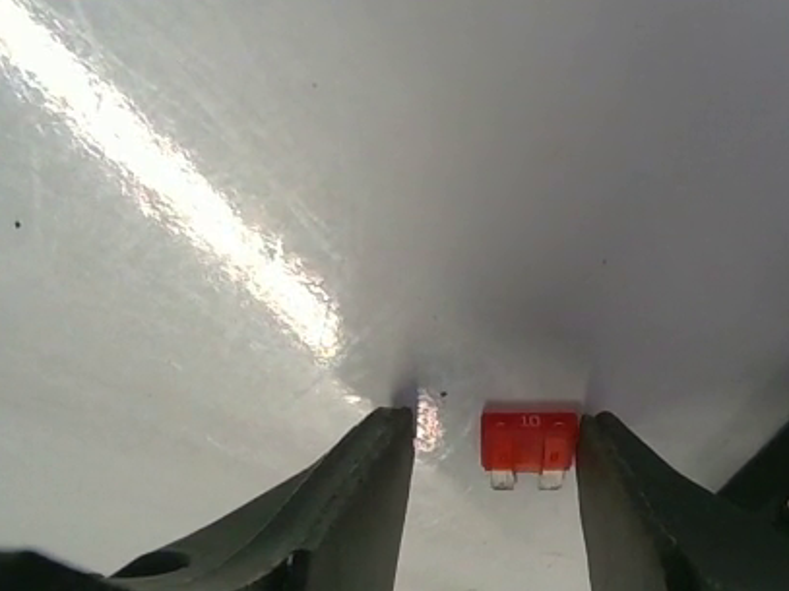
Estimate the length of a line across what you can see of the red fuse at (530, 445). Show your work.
True size ≈ 1.3 cm
Edge pixels: (530, 409), (530, 471)
Size in the image = 471 - 409 = 62 px
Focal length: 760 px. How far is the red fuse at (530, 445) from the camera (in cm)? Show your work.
Depth = focal length · true size / size in the image = 760 · 1.3 / 62 = 15.9 cm
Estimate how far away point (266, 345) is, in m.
0.141
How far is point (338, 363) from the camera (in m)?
0.144
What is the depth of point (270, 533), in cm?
8.3
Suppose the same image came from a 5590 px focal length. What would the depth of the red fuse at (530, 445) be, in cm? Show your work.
Depth = focal length · true size / size in the image = 5590 · 1.3 / 62 = 117.2 cm
